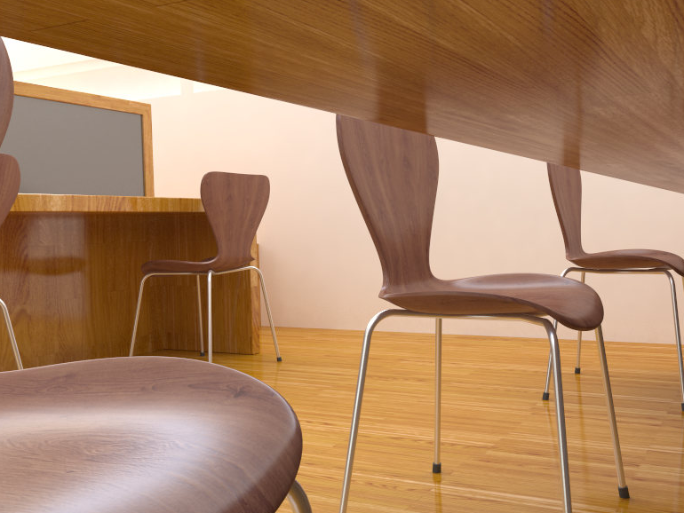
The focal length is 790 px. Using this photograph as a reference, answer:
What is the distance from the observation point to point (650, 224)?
307 centimetres

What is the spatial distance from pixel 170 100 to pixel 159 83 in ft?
1.23

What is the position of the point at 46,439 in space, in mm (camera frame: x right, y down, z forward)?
(-190, 118, 511)

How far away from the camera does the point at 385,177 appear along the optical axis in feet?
4.39

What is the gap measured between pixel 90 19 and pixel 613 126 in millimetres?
381

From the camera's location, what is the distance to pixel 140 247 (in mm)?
3182

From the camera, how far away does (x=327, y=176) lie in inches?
148

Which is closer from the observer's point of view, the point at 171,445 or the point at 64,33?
the point at 64,33

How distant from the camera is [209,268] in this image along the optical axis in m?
2.68

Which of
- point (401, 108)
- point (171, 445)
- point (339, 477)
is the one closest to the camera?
point (401, 108)

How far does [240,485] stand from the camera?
0.43 metres

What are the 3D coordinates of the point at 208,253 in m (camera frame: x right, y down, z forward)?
(-0.53, -0.01, 3.16)

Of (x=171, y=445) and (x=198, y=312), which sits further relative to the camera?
(x=198, y=312)

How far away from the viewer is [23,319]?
2690 millimetres

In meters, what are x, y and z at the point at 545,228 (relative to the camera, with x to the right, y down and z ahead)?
(0.85, -0.12, 3.27)

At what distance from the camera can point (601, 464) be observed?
5.20 ft

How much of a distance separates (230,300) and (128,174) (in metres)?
0.66

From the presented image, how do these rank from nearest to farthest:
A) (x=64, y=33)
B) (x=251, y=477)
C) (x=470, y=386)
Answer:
(x=64, y=33), (x=251, y=477), (x=470, y=386)

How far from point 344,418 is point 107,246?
4.65 ft

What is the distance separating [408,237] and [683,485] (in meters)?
0.70

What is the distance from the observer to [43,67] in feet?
15.2

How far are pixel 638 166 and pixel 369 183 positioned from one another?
18.2 inches

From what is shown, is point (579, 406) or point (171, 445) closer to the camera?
point (171, 445)
